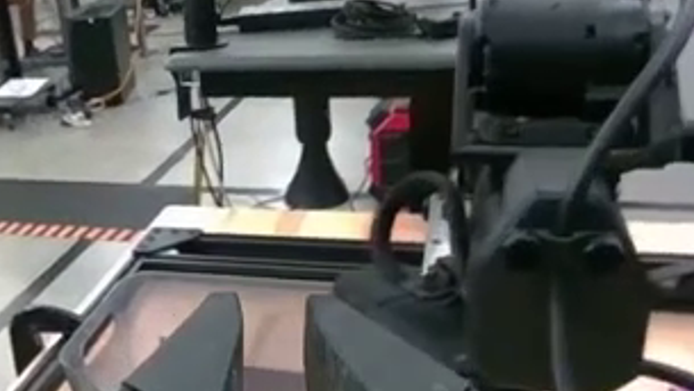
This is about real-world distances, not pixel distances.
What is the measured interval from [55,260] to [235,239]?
2019 millimetres

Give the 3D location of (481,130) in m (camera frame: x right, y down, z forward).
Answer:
(0.053, -0.027, 0.318)

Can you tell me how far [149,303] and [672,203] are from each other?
2477 millimetres

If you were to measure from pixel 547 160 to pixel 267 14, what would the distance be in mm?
936

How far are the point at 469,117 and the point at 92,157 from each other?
3.471 metres

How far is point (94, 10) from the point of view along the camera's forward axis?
4225mm

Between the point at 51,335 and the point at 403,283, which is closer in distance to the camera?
the point at 403,283

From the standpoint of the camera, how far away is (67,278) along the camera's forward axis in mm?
2434

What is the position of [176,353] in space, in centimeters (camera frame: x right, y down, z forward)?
(-1.9, 1.8, 8.1)

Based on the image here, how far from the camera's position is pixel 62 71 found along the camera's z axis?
451.9 centimetres

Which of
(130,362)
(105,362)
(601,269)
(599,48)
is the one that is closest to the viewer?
(601,269)

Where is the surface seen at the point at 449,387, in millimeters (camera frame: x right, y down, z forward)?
(10, 20, 78)

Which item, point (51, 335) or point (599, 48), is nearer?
point (599, 48)

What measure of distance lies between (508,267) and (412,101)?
77.1cm

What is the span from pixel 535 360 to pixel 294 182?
2.578 metres

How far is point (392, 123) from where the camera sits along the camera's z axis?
109.89 inches

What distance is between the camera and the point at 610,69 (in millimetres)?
311

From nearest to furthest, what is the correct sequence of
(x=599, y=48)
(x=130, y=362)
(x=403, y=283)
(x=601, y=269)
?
(x=601, y=269) → (x=599, y=48) → (x=403, y=283) → (x=130, y=362)

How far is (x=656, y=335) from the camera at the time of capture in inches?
25.31

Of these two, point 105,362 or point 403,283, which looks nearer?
point 403,283

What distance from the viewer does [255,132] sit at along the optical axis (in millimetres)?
3704

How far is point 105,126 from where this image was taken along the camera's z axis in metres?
3.981

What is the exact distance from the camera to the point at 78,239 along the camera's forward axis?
8.894 feet
